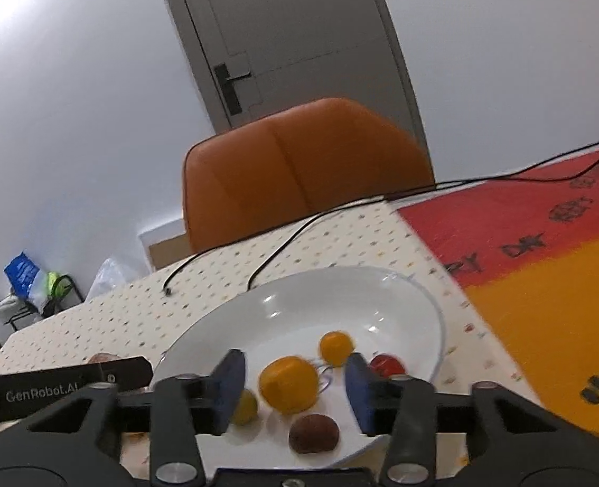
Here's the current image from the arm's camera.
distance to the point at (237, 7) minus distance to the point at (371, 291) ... 1153 mm
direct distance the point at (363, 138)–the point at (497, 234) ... 416 mm
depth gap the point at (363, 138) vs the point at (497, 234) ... 361 mm
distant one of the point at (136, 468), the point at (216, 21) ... the point at (216, 21)
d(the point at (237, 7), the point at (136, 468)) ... 1695 mm
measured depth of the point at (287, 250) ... 493 mm
